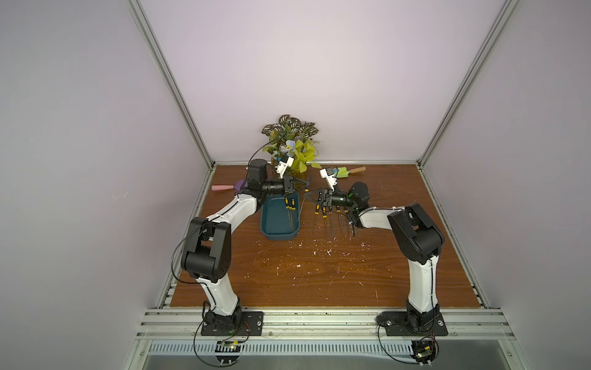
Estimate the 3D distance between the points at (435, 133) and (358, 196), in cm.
66.5
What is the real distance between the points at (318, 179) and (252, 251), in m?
0.484
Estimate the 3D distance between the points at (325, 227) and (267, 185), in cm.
35.9
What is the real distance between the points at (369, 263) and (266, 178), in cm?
52.8
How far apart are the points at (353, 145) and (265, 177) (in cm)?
61.8
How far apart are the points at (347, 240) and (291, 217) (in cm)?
26.6
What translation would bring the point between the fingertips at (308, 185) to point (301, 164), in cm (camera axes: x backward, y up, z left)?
-8.0, 8.4, 2.7
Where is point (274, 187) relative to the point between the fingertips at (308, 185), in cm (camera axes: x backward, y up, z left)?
5.4, -0.7, 11.8
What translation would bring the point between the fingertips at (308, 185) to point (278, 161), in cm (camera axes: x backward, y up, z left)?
1.7, 8.7, 11.1
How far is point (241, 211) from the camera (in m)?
0.607
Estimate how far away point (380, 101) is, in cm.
96.9
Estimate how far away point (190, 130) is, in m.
1.069
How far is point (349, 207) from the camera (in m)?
0.801
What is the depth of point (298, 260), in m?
0.895
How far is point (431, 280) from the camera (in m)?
0.597
